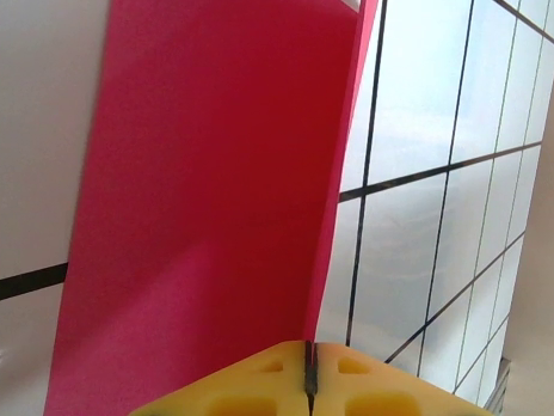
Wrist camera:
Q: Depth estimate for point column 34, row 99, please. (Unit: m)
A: 0.086m.
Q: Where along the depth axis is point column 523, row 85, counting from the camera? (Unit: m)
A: 0.373m.
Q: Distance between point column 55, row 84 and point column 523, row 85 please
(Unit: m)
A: 0.383m.
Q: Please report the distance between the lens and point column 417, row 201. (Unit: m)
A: 0.239m.
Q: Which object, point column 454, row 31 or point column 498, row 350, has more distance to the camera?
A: Point column 498, row 350.
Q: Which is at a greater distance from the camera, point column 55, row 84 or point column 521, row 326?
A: Point column 521, row 326.
